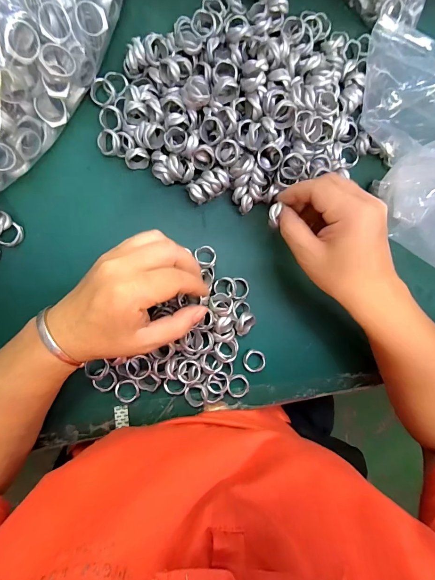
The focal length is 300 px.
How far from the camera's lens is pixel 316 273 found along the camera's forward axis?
24.3 cm

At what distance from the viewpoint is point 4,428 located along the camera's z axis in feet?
0.711

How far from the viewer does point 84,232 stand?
0.941 feet

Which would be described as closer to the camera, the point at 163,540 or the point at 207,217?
the point at 163,540

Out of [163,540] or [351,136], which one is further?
[351,136]

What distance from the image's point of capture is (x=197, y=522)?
193mm

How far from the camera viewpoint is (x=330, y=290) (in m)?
0.248

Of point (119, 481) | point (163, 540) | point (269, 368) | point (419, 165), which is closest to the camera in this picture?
point (163, 540)

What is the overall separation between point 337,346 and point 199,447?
180mm

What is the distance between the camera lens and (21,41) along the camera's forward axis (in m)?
0.229

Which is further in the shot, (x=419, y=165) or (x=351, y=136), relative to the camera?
(x=351, y=136)

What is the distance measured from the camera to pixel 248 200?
29.5 centimetres

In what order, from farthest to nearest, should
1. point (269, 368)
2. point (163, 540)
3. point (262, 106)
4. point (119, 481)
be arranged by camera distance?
point (269, 368), point (262, 106), point (119, 481), point (163, 540)

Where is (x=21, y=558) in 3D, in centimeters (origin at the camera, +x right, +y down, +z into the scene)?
(-10.0, 13.8, 15.3)

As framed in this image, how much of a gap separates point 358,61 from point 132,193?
278 mm

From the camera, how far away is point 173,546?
0.178 m

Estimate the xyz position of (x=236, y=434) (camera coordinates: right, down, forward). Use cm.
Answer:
(1.7, 12.9, 26.9)

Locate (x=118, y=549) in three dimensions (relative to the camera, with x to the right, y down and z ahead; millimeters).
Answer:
(-55, 144, 166)

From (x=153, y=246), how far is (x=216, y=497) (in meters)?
0.182

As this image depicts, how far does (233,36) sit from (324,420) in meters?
0.479

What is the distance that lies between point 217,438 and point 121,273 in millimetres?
164

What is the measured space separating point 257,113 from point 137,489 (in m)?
0.312

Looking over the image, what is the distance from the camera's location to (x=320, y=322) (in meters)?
0.329
